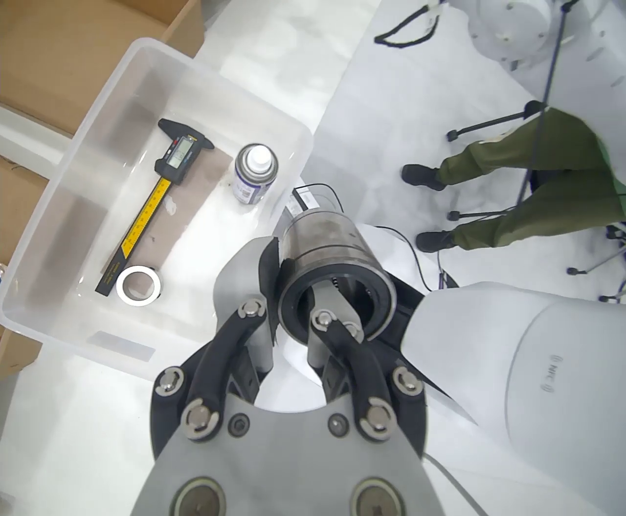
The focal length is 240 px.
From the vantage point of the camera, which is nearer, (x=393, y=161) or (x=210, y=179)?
(x=210, y=179)

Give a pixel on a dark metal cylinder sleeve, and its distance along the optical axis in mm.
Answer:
(327, 243), 118 mm

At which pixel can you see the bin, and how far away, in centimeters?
(303, 143), 25.0 centimeters

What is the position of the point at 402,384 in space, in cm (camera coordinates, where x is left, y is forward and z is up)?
(-3.4, 7.4, -4.0)

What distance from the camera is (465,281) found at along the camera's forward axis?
4.190 feet

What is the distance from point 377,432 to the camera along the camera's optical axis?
57mm

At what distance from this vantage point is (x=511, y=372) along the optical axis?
0.819 feet

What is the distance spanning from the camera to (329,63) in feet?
1.167

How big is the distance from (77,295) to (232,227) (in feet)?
0.679

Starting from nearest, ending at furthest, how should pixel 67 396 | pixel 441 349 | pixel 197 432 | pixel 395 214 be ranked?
pixel 197 432 < pixel 67 396 < pixel 441 349 < pixel 395 214

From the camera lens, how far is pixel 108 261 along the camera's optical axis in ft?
0.926

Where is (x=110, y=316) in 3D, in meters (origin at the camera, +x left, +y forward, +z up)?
(0.233, 0.283, -0.070)

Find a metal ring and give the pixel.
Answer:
(159, 285)

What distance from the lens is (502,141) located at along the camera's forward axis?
0.827 metres

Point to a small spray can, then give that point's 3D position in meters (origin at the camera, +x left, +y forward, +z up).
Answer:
(254, 174), at (0.041, 0.229, 0.085)

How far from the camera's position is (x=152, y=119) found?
0.945ft

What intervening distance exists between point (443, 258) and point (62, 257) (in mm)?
1454

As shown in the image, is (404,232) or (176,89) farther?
(404,232)

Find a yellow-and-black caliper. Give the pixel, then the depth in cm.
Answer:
(145, 215), 28.5 cm

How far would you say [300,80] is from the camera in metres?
0.344

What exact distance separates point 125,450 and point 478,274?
163.2 cm

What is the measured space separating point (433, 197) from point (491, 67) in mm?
1074
